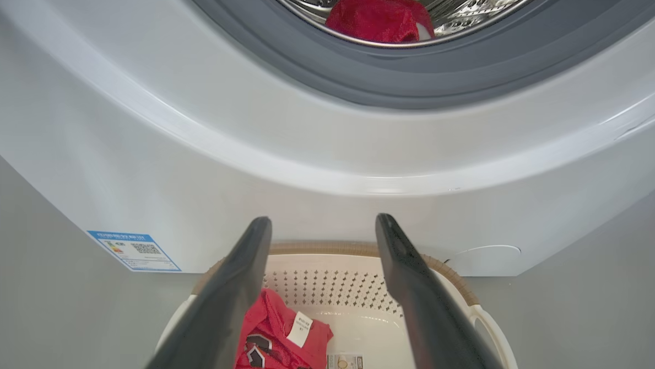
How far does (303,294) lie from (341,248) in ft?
0.320

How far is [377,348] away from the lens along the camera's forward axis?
33.1 cm

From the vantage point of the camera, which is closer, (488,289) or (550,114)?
(550,114)

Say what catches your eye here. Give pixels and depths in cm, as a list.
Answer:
- red garment (379, 17): 26.0 cm

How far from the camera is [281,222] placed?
254 mm

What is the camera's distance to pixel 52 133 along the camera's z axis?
157mm

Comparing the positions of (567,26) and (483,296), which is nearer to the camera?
(567,26)

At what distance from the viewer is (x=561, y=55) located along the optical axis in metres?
0.146

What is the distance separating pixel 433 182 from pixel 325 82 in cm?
12.4

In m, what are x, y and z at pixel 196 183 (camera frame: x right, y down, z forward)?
(-0.097, -0.001, 0.202)

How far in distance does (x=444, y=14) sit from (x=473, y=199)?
1.012ft

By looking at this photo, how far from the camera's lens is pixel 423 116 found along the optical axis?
0.184 meters

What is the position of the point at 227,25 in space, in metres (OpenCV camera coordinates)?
(-0.050, -0.079, 0.130)

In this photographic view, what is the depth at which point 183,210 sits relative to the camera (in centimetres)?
23.2

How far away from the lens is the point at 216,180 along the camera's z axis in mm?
201

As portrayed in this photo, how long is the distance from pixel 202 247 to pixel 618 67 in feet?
1.226

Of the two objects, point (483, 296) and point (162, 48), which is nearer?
point (162, 48)

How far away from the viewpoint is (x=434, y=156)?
0.214 metres
